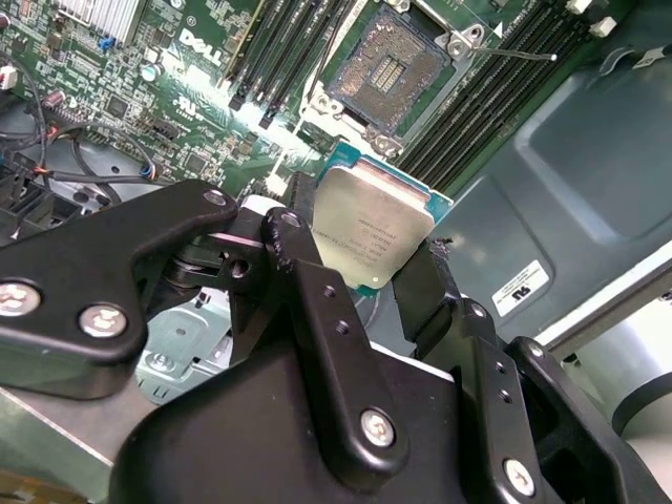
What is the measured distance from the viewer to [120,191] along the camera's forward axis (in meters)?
0.304

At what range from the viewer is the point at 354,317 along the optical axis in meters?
0.083

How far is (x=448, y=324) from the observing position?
121 mm

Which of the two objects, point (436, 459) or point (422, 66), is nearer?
point (436, 459)

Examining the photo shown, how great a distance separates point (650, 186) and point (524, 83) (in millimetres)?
110

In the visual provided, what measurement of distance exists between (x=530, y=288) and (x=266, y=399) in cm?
16.9

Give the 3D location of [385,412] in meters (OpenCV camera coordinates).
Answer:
(0.008, 0.025, 0.065)

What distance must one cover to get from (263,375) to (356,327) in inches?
0.82

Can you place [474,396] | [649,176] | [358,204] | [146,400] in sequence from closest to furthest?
[146,400]
[474,396]
[358,204]
[649,176]

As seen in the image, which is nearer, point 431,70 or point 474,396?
point 474,396

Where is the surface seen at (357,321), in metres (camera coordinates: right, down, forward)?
(0.005, 0.014, 0.082)

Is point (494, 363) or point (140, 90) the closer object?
point (494, 363)

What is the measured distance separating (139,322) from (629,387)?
14.41 inches

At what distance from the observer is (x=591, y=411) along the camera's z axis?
3.86 inches

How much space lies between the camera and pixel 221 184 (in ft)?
0.975

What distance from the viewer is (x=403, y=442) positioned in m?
0.062

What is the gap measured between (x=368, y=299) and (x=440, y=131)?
14.3 centimetres

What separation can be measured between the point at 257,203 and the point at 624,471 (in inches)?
4.25

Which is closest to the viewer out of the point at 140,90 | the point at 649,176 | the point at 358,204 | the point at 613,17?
the point at 358,204

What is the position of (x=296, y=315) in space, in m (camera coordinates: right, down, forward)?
(-0.007, 0.013, 0.081)

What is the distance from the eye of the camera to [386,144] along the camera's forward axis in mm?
272

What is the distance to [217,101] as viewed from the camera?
0.862 feet

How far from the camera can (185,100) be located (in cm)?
26.3
